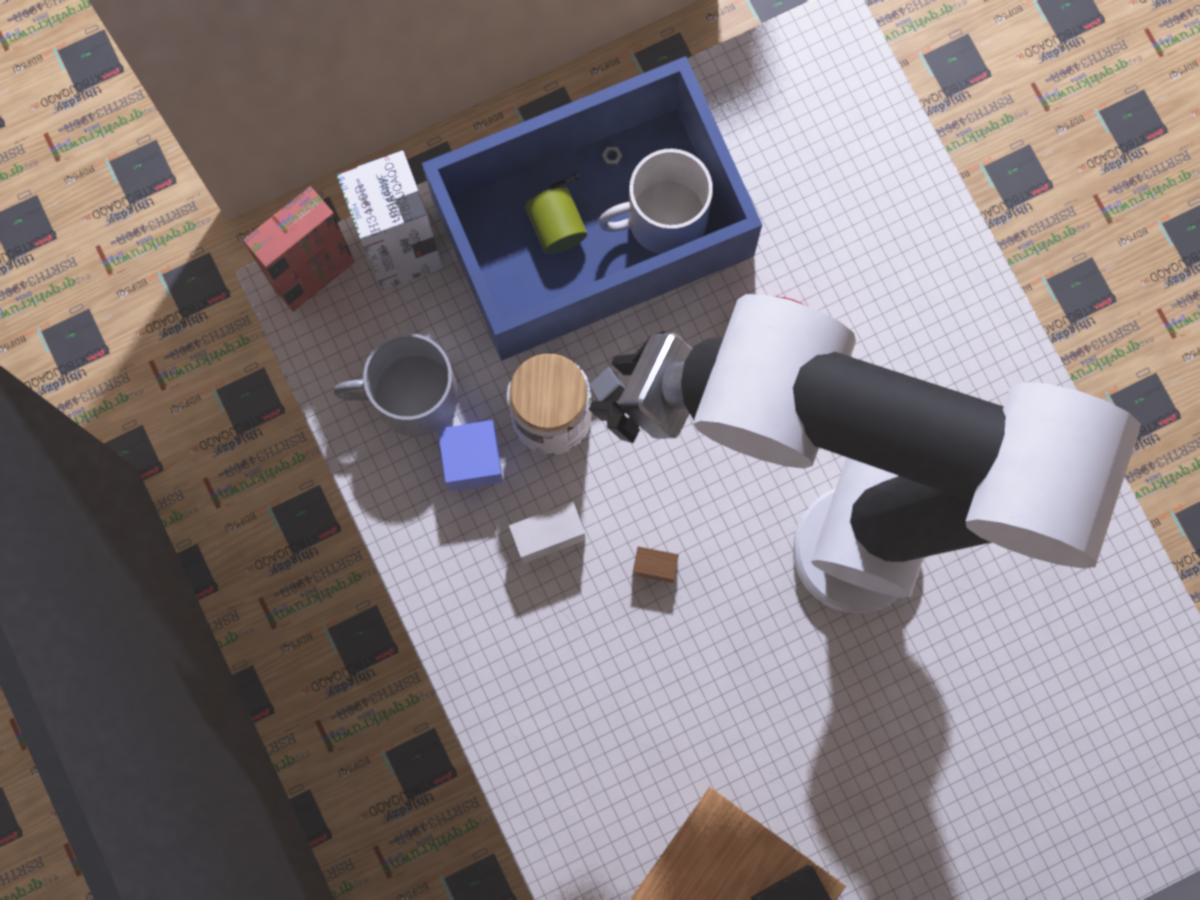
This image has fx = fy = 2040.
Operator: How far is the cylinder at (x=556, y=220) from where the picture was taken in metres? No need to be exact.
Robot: 2.2 meters
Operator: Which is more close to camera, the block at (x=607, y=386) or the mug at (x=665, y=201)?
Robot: The block
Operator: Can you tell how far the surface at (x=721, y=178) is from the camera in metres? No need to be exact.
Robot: 2.2 meters
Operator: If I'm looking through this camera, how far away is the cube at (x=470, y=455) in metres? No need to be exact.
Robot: 2.1 meters
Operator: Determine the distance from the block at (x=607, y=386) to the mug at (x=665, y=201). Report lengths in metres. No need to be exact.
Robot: 0.5 meters
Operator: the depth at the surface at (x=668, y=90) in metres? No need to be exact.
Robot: 2.2 meters
